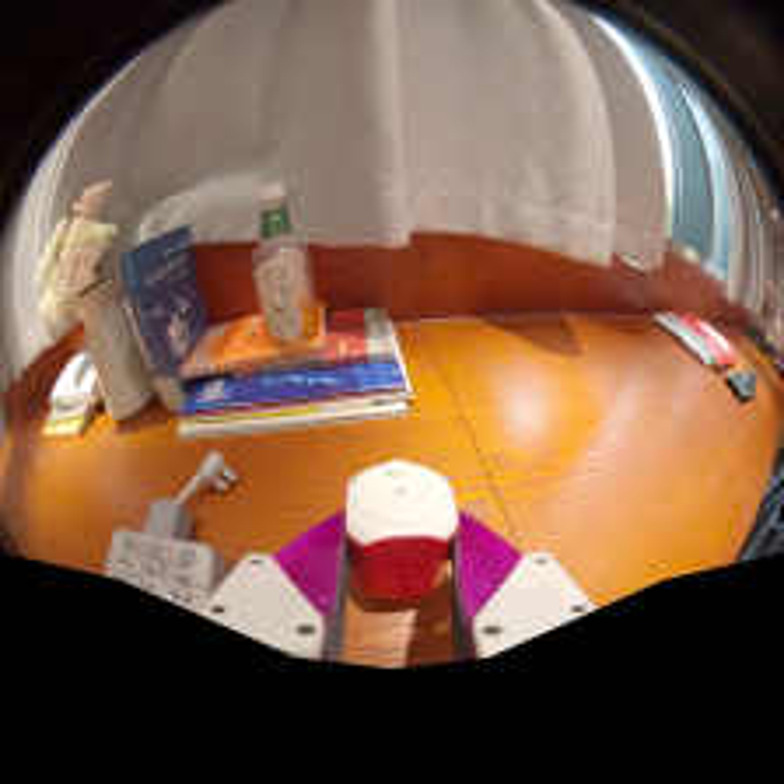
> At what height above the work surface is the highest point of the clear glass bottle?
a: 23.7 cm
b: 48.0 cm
a
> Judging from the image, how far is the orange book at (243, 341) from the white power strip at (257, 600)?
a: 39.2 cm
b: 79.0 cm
a
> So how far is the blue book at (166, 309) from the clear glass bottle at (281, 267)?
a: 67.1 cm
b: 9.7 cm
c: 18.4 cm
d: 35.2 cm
c
